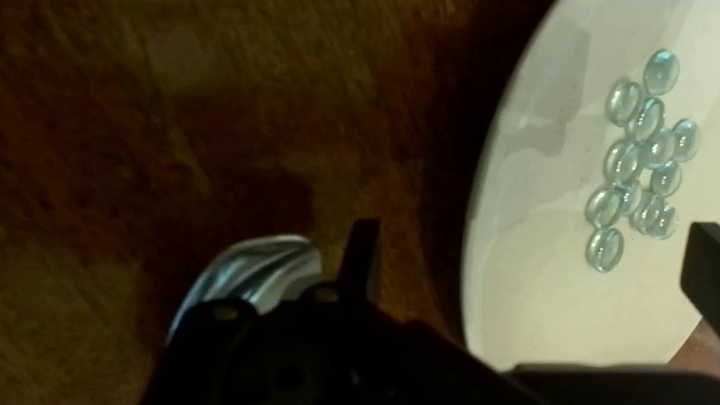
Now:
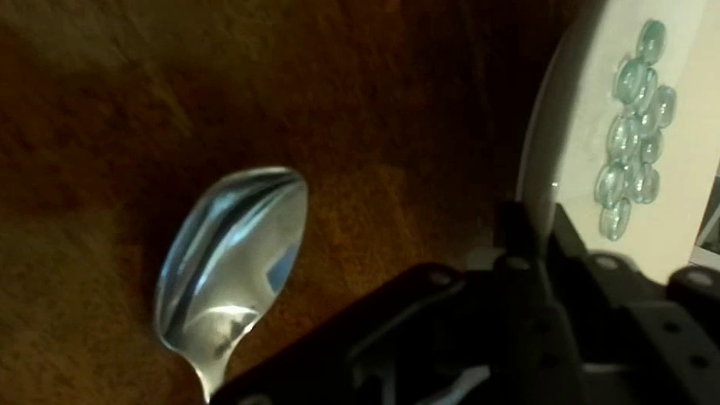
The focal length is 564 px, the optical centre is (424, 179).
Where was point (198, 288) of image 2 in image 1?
hidden
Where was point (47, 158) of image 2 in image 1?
[66, 219]
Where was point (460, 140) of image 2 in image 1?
hidden
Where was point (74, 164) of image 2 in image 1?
[93, 225]
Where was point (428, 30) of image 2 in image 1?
[464, 92]
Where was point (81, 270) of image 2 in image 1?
[93, 327]
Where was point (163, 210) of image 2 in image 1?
[179, 270]
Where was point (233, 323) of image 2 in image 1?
hidden
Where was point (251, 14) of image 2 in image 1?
[278, 80]
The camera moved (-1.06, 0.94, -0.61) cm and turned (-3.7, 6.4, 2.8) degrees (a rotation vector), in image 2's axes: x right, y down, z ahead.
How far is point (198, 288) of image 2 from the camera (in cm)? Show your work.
Same point in image 1: hidden, so can't triangulate
Estimated depth ≈ 14.0 cm
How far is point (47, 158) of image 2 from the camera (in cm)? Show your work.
Same point in image 1: (66, 219)
Lens distortion: small
With the camera's turn undone = (66, 219) rotated by (3.7, -6.4, -2.8) degrees = (-26, 205)
Shift in x = -26 - 47 = -73 px
Pixels from centre = -26 - 424 = -450 px
Depth = (focal length · move right - pixels from centre · move ahead) / shift = (564 · (-1.06) - (-450) · (-0.61)) / (-73) = (-597.84 - 274.5) / (-73) = -872.34 / (-73) = 11.9 cm
